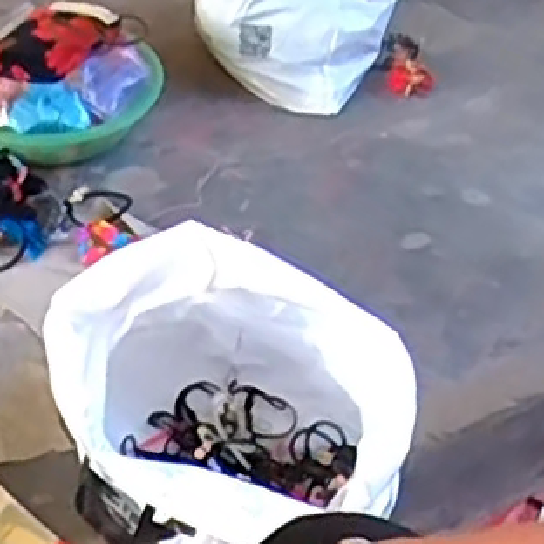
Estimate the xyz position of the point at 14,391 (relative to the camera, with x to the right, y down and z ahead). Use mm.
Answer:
(-224, 104, 857)

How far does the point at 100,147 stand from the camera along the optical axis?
1.10m

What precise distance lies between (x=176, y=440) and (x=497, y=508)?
369mm

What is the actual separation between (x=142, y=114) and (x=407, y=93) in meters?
0.34

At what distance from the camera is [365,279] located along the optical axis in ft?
3.25

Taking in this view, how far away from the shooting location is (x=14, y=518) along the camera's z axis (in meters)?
0.77

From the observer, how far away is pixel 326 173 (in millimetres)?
1111

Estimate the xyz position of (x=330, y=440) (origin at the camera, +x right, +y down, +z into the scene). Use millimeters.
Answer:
(48, 140, 827)

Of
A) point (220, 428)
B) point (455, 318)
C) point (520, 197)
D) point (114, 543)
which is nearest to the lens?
point (114, 543)

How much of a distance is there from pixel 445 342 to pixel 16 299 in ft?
1.35

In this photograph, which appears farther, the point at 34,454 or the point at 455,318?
the point at 455,318

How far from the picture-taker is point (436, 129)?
1.19 m

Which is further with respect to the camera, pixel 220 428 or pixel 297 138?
pixel 297 138

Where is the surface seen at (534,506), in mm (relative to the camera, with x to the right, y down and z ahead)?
(269, 240, 1024)

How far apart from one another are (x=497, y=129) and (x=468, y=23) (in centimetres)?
23.3

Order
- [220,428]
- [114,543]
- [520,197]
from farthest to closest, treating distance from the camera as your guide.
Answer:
[520,197], [220,428], [114,543]

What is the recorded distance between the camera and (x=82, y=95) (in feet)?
3.41

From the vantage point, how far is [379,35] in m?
1.22

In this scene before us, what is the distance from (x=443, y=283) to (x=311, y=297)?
0.26 metres

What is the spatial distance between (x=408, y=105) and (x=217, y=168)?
282mm

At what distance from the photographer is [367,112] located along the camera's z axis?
1.20m

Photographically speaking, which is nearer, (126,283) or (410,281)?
(126,283)

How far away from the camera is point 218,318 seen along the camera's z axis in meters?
0.87
